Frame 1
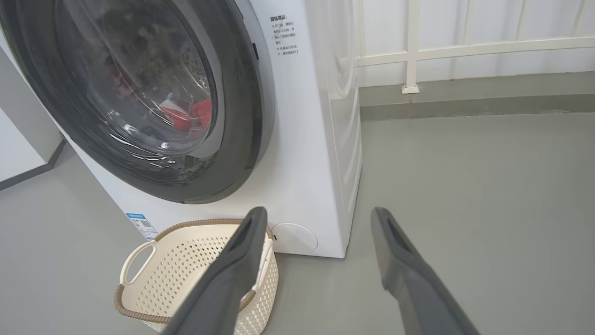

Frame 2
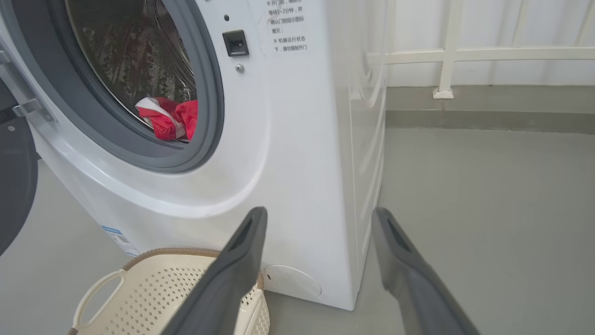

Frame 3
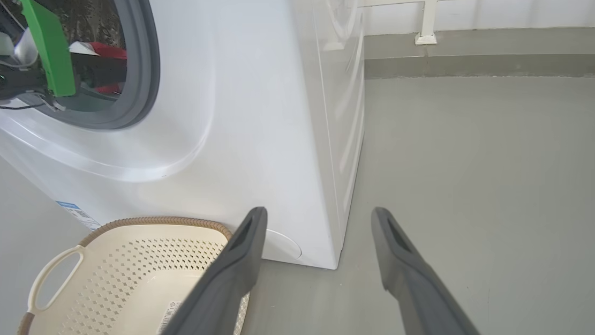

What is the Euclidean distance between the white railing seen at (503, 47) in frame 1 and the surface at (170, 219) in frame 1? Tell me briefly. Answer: I get 1.312 meters.
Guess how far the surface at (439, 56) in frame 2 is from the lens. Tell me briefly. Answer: The depth is 0.976 meters.
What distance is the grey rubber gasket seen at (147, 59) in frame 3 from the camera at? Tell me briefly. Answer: That's 0.266 meters.
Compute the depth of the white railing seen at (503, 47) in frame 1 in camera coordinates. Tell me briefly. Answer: It's 1.006 meters away.
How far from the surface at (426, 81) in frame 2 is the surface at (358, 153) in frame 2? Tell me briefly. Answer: ~0.946 meters
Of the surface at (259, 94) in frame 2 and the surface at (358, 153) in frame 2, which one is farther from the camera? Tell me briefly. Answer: The surface at (358, 153) in frame 2 is more distant.
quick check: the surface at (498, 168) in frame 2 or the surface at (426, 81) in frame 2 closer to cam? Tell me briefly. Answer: Looks like the surface at (498, 168) in frame 2.
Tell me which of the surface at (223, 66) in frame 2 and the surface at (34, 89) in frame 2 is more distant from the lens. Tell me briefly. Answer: The surface at (34, 89) in frame 2, I'd say.
